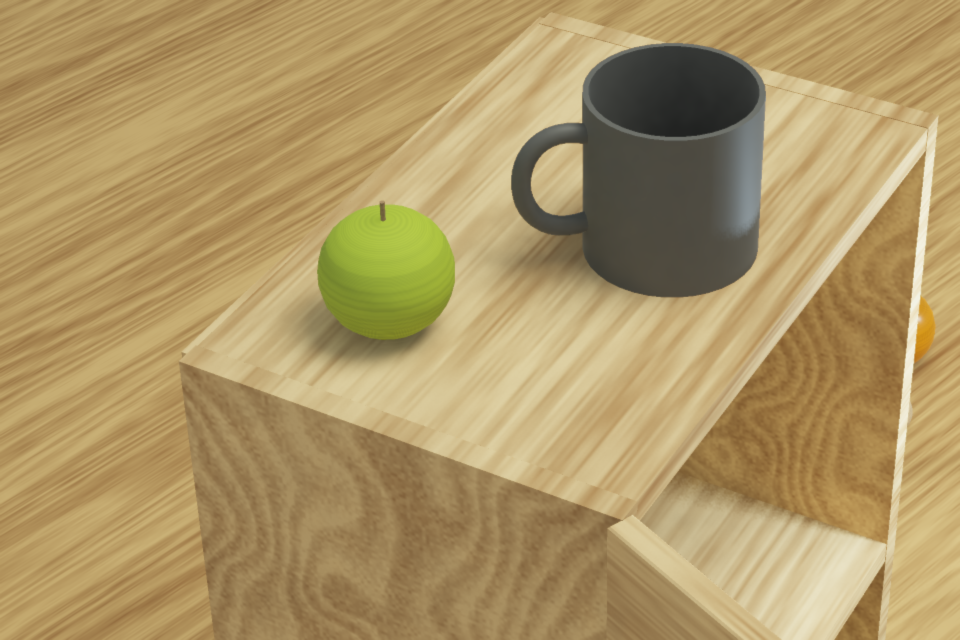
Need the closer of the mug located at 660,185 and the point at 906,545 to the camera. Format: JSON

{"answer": "mug located at 660,185"}

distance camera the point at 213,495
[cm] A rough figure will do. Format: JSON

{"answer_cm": 121}

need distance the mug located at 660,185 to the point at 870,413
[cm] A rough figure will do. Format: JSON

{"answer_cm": 34}

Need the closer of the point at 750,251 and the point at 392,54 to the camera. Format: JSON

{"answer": "point at 750,251"}

